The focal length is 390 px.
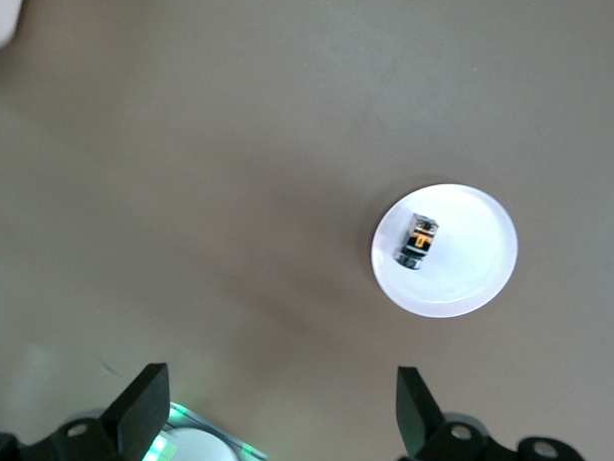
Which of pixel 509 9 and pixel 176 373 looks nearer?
pixel 509 9

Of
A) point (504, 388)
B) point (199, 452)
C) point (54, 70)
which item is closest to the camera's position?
point (54, 70)

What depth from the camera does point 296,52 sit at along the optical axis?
482mm

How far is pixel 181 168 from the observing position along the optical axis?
1.774 feet

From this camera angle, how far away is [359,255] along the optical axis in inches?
21.39

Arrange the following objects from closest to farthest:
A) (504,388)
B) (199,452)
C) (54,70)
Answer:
(54,70) < (504,388) < (199,452)

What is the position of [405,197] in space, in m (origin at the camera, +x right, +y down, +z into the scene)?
(0.127, -0.042, 0.499)

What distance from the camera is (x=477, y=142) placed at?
1.590ft

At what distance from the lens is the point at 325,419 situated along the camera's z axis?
2.052ft

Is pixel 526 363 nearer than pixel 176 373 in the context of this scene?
Yes

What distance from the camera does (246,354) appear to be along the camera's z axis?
2.000 ft

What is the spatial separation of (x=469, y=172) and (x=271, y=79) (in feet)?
0.917

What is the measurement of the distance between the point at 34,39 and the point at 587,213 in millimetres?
758

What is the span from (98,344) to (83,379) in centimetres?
8.3

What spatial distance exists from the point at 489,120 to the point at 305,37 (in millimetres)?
248

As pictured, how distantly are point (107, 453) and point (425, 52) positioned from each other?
49.4cm

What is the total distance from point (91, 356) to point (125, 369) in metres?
0.060

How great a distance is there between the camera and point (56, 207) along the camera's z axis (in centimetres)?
58.1

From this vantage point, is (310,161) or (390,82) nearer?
(390,82)

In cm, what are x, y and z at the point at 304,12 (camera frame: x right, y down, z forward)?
(-0.2, -26.3, 46.9)

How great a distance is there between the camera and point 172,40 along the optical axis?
497 millimetres

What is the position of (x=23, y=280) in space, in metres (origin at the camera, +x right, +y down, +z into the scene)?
(-0.455, 0.080, 0.623)

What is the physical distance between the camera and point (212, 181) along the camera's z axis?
541 mm
